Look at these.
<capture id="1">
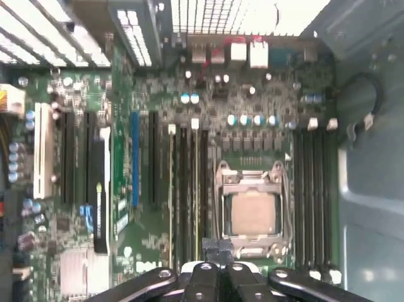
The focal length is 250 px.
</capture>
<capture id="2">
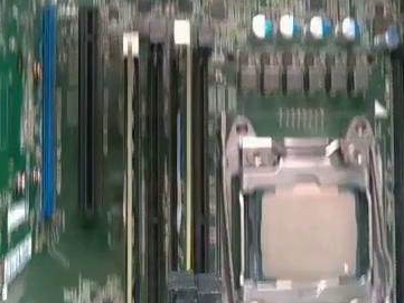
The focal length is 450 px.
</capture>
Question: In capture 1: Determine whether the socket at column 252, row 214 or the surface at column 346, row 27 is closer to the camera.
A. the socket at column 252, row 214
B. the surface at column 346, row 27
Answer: B

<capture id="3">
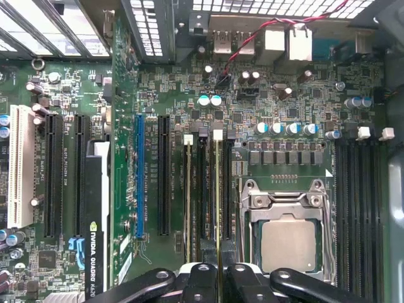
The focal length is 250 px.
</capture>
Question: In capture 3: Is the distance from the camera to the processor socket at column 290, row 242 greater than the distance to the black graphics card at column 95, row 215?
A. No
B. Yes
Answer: B

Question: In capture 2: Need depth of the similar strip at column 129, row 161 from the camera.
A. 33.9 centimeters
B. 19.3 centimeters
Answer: B

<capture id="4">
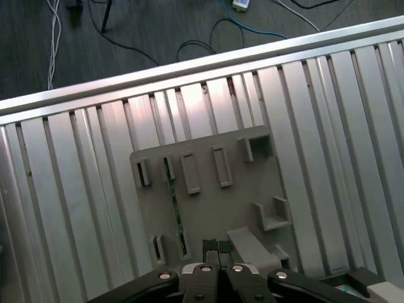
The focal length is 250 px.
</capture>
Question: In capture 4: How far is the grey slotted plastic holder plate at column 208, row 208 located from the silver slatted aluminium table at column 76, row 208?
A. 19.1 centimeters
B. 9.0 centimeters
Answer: A

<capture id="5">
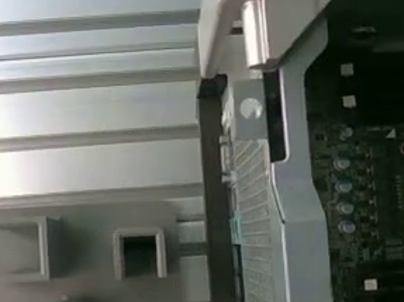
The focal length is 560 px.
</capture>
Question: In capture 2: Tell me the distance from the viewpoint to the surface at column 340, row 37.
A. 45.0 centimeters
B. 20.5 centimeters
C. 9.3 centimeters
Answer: B

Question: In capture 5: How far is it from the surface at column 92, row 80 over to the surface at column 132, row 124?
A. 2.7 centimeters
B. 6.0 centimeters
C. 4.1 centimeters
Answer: C

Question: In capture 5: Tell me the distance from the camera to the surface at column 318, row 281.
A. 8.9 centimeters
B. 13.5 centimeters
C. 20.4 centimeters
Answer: C

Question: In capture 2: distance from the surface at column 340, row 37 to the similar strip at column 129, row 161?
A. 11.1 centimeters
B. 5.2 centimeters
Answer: A

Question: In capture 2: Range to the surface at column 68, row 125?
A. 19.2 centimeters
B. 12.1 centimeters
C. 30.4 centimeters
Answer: A

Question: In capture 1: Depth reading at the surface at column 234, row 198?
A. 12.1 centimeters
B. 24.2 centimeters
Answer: B

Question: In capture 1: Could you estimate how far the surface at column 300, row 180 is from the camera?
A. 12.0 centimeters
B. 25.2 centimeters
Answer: B

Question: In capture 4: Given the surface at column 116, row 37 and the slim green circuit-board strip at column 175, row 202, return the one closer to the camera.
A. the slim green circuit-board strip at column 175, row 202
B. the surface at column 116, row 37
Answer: A

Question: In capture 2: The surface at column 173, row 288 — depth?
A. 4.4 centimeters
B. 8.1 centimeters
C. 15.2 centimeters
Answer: C

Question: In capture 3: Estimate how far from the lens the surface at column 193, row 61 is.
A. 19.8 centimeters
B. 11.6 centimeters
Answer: A

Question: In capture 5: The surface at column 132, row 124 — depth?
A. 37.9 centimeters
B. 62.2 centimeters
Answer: A

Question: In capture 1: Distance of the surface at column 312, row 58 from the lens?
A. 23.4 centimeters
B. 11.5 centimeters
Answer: A

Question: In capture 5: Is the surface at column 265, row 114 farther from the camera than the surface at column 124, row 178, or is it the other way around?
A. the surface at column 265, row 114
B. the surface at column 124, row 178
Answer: B

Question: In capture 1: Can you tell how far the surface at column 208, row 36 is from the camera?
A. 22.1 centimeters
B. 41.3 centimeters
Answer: A

